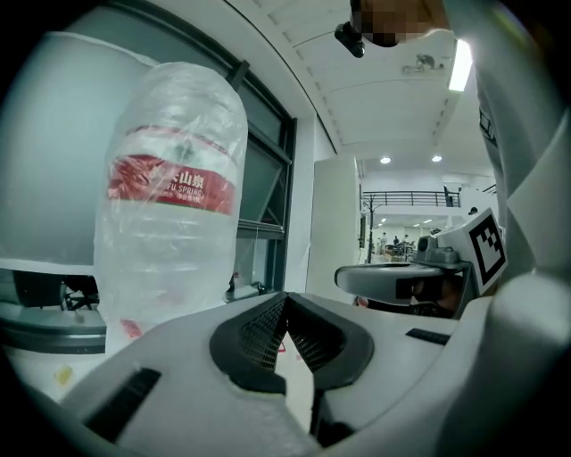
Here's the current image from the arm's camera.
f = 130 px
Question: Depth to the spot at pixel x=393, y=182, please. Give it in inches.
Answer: 224.7

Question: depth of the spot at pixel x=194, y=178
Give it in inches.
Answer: 6.0

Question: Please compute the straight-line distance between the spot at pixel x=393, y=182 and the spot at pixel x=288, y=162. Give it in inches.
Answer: 284.7

